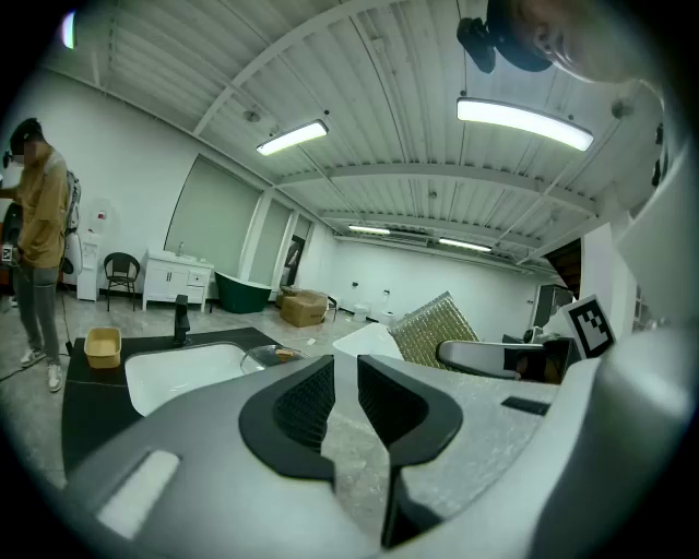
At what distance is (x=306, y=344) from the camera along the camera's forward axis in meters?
2.460

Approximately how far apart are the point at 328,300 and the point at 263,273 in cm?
179.4

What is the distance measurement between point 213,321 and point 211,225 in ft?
5.963

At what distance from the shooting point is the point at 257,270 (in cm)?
370.7

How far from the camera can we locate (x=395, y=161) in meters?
2.097

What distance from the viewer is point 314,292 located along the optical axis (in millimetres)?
3887

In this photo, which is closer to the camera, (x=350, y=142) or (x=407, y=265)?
(x=350, y=142)

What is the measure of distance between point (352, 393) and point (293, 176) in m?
3.792

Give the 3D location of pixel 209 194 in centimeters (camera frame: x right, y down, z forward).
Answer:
(-257.7, -149.1, 236.5)

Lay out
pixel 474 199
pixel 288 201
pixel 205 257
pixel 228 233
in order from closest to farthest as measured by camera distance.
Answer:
pixel 474 199, pixel 205 257, pixel 228 233, pixel 288 201

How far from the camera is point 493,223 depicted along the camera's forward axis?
267.4 centimetres

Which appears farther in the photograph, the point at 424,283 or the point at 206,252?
the point at 424,283

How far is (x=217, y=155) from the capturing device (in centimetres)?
218.4

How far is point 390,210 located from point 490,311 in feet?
13.469

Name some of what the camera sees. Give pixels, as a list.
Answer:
- lid [273, 353]

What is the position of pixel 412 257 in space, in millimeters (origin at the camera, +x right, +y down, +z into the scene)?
(2072, -551, 5001)

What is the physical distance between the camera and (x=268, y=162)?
2.703 metres

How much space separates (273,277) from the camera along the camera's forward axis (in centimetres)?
417.8
